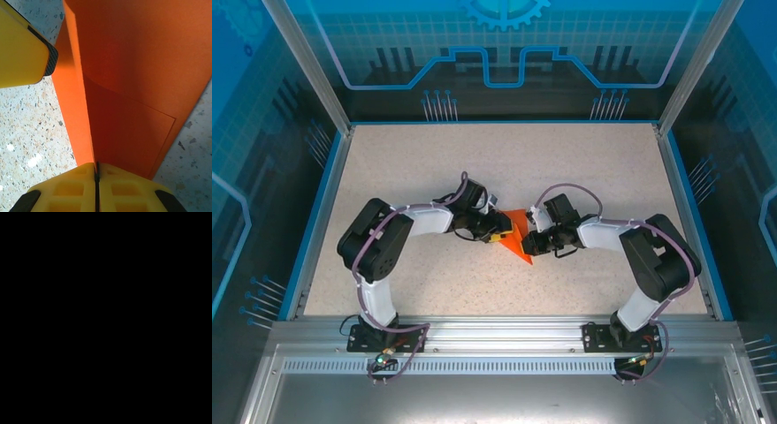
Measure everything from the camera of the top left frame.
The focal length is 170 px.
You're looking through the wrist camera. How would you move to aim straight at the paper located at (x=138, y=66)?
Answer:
0.020 m right and 0.052 m up in the gripper's frame.
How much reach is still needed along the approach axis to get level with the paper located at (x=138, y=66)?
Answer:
0.019 m from the fingertips.
